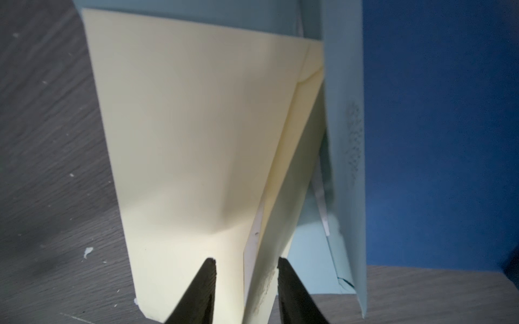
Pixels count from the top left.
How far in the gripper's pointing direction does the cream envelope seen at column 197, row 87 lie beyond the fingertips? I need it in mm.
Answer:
Around 23 mm forward.
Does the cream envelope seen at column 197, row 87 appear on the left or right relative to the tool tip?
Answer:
Looks like left.
